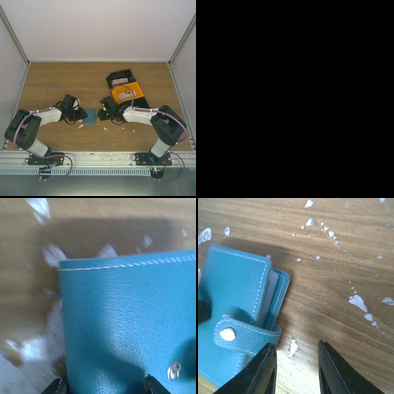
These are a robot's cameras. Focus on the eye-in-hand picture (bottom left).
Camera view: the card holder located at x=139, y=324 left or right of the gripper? right
